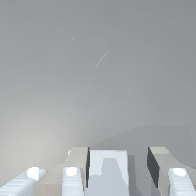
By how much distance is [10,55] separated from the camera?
22.0cm

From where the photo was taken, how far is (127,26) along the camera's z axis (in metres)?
0.245

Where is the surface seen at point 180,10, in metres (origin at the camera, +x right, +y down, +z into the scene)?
(0.121, -0.128, 0.260)

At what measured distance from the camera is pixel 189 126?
19.9cm

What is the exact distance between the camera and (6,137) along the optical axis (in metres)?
0.185

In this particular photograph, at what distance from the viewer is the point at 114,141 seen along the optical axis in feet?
0.620

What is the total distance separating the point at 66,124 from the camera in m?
0.193

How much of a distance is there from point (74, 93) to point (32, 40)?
93 millimetres

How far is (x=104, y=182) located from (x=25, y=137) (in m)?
0.097

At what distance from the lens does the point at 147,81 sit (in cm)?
21.6

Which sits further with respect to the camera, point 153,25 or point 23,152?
point 153,25

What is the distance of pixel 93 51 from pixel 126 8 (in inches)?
3.52

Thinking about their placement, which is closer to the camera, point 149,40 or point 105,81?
point 105,81

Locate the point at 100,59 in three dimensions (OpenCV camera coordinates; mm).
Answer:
(3, -49, 224)

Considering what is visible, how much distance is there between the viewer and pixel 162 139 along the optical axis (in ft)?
0.632

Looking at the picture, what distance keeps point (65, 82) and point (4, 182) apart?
11.9 centimetres

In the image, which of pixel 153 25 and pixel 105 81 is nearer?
pixel 105 81
